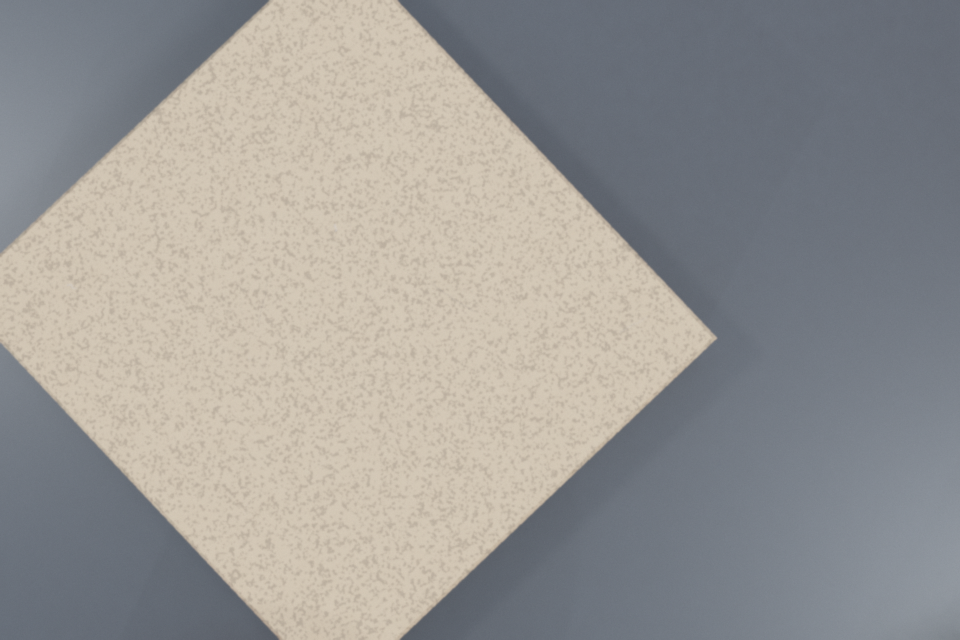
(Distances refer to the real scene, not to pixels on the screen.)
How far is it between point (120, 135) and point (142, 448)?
0.238 feet

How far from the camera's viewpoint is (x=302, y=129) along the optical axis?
0.881 feet

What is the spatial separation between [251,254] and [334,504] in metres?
0.054

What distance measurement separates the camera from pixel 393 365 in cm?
26.8

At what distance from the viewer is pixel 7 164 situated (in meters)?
0.291

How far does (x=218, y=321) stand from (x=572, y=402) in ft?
0.245

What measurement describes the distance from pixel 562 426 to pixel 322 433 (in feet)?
0.162

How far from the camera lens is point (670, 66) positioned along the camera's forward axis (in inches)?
11.47

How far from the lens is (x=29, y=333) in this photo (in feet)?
0.879

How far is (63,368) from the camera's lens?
26.8cm

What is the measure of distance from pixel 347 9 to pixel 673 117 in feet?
0.251

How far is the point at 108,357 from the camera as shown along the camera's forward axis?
0.268 m

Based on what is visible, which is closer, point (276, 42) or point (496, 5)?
point (276, 42)

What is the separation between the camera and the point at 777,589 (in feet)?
0.950

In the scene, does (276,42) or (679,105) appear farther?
(679,105)

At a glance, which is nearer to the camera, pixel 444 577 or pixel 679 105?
pixel 444 577

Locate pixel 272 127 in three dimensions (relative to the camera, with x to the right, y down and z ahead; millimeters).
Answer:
(-43, -40, 269)

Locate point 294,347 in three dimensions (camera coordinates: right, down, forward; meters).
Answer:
(-0.038, 0.006, 0.268)

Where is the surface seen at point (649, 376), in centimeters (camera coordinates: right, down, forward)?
(3.5, 1.2, 26.8)

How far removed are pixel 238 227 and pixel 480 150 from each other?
0.172 feet

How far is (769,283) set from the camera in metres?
0.291
